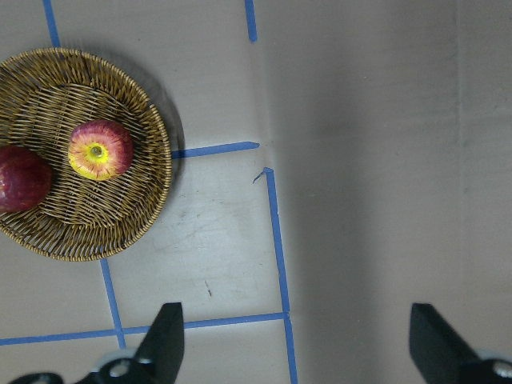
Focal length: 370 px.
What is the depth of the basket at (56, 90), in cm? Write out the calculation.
True span ≈ 24.9 cm
Edges: (85, 53), (85, 260)
Apparent span = 260 − 53 = 207 px
Distance from the camera = focal length × true span / apparent span = 370 × 24.9 / 207 = 44.5 cm
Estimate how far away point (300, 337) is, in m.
0.532
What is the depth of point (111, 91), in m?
0.454
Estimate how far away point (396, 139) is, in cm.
46.6
